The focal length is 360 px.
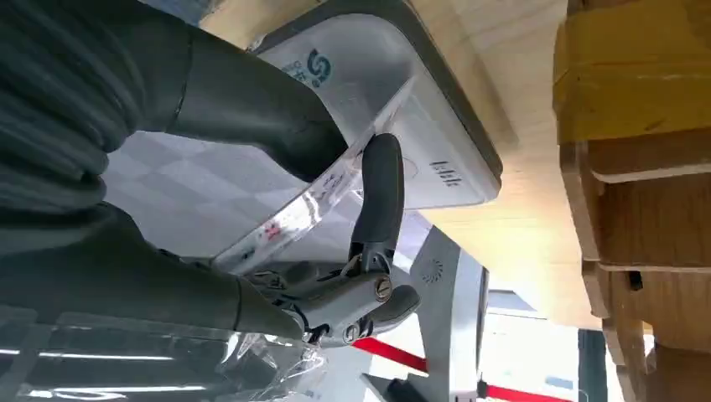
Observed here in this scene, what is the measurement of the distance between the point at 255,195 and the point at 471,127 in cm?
251.2

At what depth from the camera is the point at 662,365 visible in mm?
166

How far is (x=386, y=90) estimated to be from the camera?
5.17 inches

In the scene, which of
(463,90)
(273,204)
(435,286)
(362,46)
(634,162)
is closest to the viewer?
(634,162)

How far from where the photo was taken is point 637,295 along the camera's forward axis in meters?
0.16

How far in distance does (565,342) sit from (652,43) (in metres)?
3.79

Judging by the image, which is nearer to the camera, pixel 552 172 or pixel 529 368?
pixel 552 172

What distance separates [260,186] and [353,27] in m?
2.36

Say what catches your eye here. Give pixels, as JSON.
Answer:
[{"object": "thin pale card", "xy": [314, 205]}]

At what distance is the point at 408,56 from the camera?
12.2 cm

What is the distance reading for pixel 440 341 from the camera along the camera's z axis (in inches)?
46.73

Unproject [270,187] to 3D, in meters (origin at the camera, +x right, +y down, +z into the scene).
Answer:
(-0.561, -0.109, 2.377)

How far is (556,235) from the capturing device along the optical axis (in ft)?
0.89

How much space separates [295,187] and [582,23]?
88.44 inches

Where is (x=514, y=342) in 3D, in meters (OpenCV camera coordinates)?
(1.505, 1.327, 3.429)

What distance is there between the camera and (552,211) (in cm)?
24.0

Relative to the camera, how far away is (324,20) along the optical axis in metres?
0.12

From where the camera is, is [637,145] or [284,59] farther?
[284,59]
